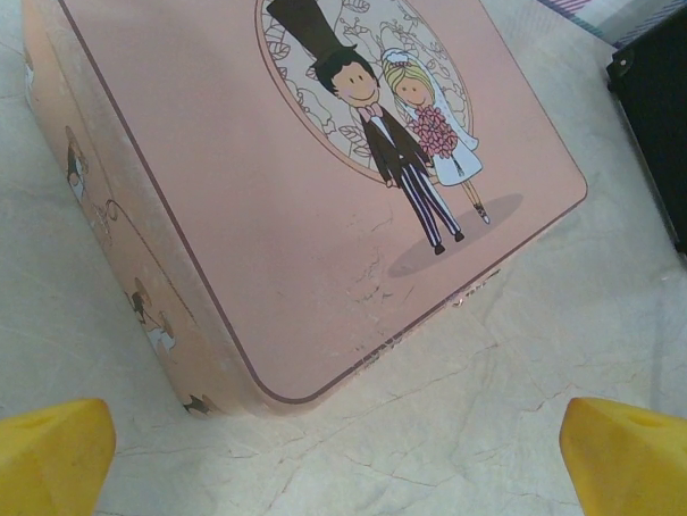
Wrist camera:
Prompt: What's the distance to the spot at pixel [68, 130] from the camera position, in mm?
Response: 162 millimeters

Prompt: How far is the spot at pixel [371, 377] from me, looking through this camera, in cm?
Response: 24.4 centimeters

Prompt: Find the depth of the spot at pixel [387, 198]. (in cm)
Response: 17.3 centimeters

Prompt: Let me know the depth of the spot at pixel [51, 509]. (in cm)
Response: 7.4 centimeters

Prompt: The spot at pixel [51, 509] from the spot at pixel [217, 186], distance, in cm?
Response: 9.0 centimeters

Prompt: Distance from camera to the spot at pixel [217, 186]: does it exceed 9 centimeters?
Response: Yes

